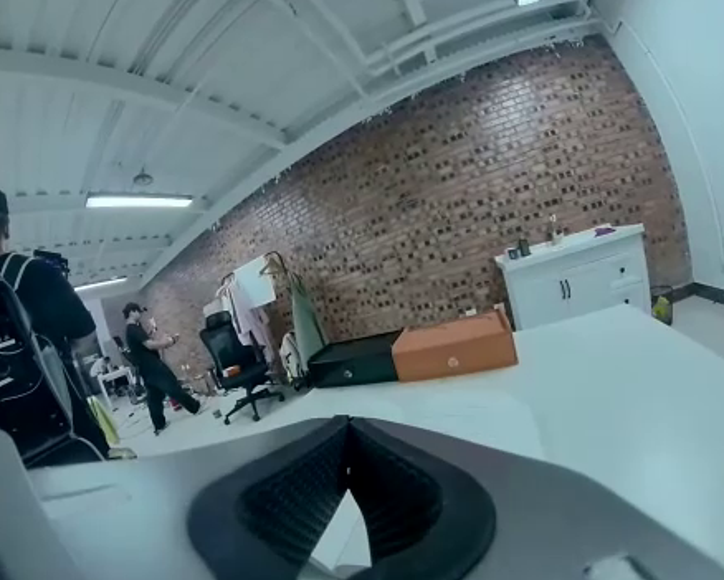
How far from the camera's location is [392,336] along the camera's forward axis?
24.05 inches

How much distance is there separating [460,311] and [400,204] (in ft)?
3.47

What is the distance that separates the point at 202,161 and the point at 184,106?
111.0 cm

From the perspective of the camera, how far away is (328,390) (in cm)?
56.1

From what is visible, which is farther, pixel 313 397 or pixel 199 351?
pixel 199 351

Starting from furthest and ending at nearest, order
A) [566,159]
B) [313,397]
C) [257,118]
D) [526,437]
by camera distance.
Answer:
1. [257,118]
2. [566,159]
3. [313,397]
4. [526,437]

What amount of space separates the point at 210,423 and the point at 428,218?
2.80m

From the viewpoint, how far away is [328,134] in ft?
7.34

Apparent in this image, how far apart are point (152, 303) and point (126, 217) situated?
8.618 feet

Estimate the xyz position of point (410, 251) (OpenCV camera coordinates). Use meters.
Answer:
(0.425, -0.332, 2.148)

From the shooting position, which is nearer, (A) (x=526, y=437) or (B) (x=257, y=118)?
(A) (x=526, y=437)

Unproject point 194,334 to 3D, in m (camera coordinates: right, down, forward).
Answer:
(-2.949, 0.776, 3.831)

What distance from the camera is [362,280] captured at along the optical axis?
237.6 cm

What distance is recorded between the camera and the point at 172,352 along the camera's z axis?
14.364ft

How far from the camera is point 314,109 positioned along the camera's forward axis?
7.417 feet

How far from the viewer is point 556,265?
1370 millimetres

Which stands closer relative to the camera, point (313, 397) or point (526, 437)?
point (526, 437)

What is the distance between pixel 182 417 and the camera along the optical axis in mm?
2315

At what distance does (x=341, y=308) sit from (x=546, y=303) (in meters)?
1.79

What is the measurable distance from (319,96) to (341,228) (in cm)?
134.7

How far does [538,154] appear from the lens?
159.8 cm

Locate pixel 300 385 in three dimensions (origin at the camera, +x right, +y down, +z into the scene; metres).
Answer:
(-0.647, 1.008, 2.465)

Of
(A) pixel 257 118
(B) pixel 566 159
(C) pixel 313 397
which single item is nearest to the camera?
(C) pixel 313 397
